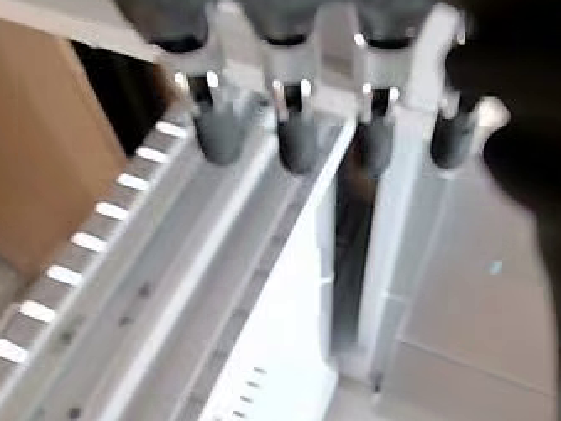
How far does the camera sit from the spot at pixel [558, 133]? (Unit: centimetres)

5.6

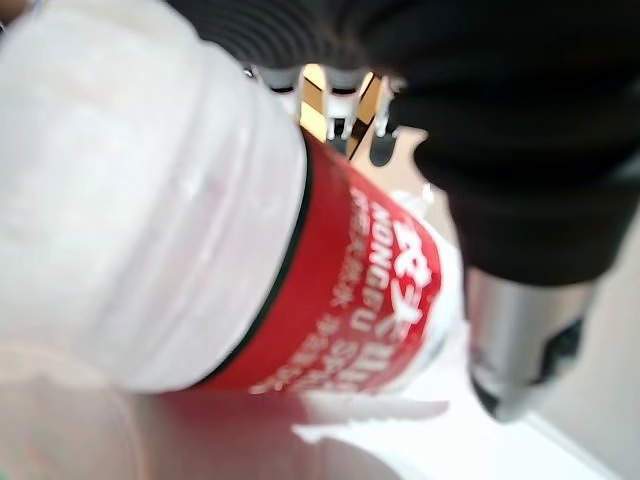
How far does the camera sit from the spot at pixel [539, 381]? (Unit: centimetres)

7.8

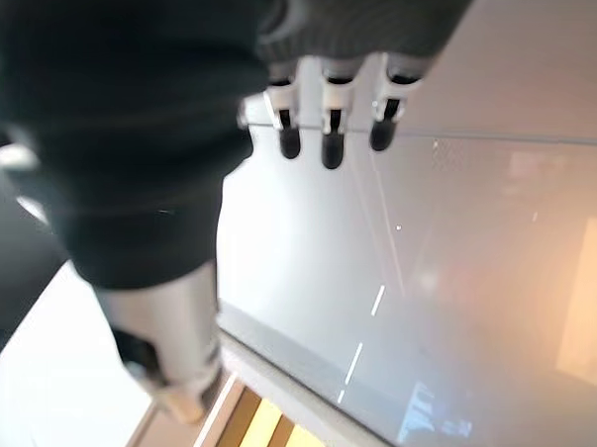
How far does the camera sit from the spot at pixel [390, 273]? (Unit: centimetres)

45.4

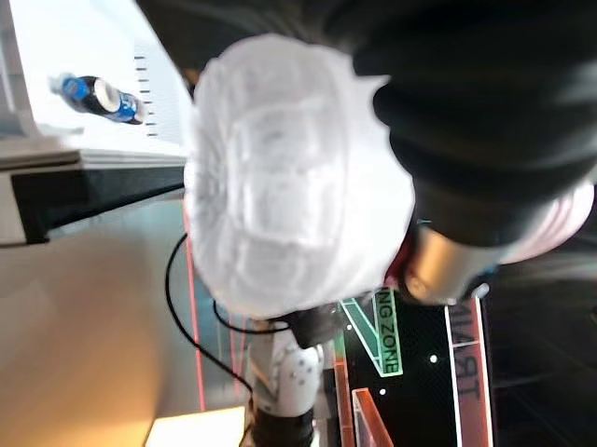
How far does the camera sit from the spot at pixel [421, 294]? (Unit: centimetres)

10.8

